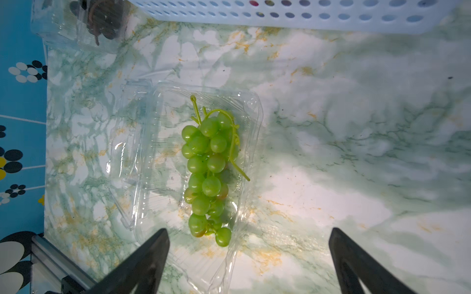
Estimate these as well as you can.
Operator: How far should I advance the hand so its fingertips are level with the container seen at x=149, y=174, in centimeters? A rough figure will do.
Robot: 15
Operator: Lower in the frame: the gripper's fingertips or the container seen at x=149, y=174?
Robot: the gripper's fingertips
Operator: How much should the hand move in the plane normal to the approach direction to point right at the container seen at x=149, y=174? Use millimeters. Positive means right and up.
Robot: [-151, -66]
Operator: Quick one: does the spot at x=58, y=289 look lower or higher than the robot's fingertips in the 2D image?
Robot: lower
